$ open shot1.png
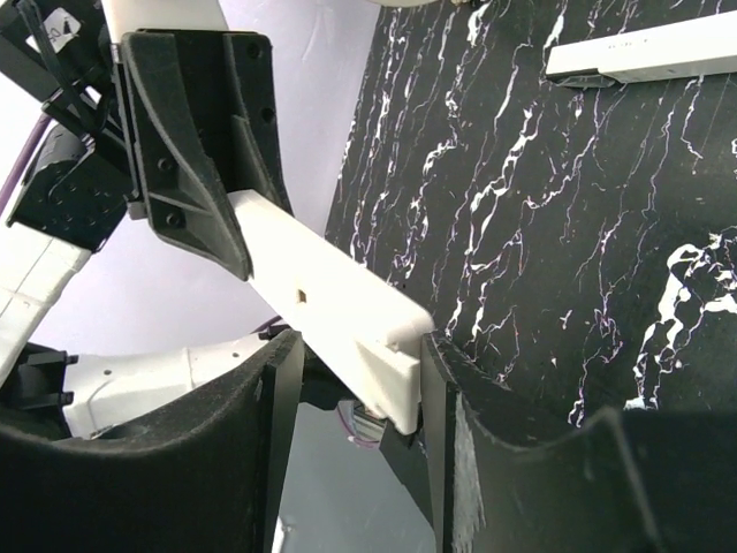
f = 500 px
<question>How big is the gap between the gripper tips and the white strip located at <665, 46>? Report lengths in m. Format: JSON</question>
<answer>{"answer_m": 0.288}</answer>
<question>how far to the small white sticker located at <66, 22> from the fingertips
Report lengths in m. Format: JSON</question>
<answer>{"answer_m": 0.257}</answer>
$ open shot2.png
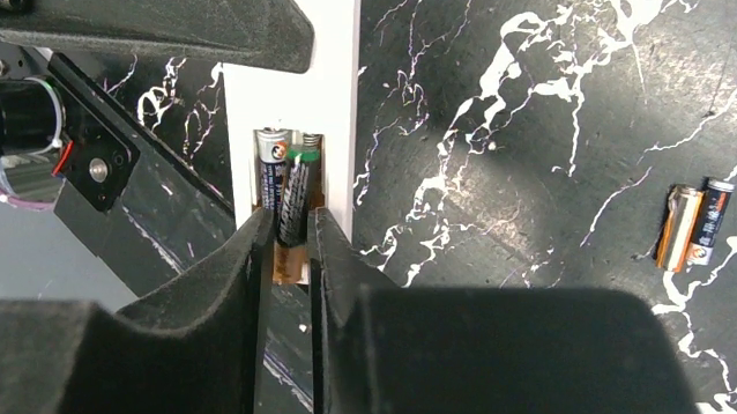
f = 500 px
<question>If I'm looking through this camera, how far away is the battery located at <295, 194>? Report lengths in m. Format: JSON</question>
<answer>{"answer_m": 0.143}</answer>
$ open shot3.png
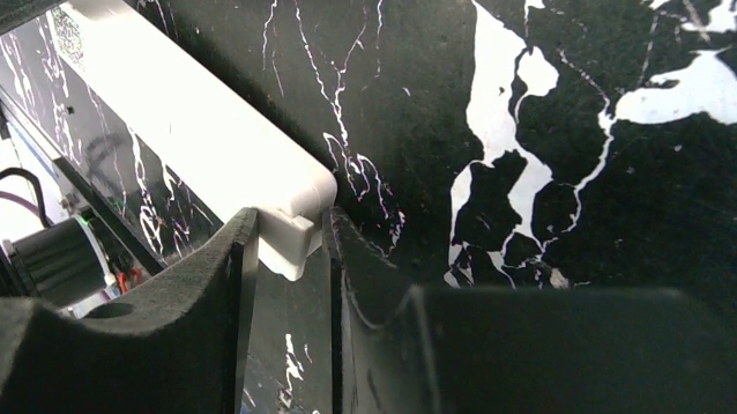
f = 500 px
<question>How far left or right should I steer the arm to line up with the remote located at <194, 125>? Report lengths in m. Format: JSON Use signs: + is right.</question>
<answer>{"right_m": -0.030}</answer>
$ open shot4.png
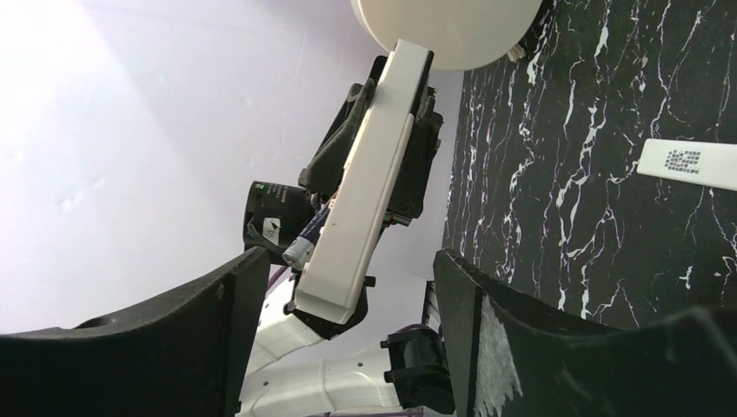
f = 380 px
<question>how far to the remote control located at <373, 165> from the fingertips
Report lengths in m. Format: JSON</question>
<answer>{"answer_m": 0.041}</answer>
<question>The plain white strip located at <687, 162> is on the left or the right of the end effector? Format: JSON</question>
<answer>{"answer": "right"}</answer>
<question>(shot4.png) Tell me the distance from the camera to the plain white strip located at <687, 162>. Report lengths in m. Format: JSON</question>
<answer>{"answer_m": 0.268}</answer>
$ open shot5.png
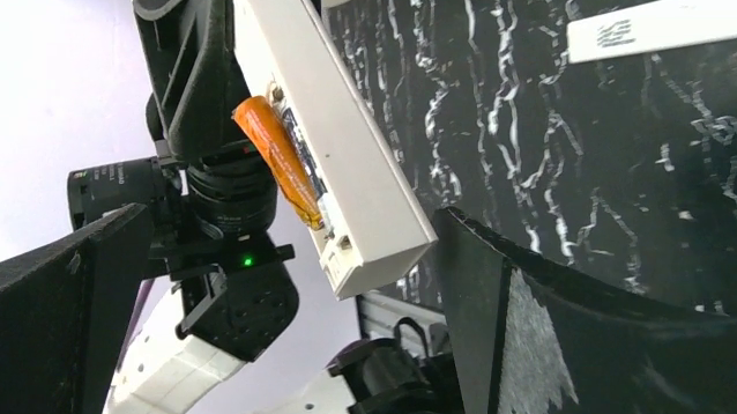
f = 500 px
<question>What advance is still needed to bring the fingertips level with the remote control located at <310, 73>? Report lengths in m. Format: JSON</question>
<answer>{"answer_m": 0.026}</answer>
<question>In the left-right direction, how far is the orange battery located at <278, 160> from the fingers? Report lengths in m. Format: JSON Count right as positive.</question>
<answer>{"right_m": -0.002}</answer>
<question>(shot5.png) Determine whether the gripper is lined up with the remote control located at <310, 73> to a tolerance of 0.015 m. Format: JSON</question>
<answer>{"answer": false}</answer>
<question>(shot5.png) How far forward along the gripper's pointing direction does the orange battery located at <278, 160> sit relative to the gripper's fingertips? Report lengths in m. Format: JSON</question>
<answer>{"answer_m": 0.007}</answer>
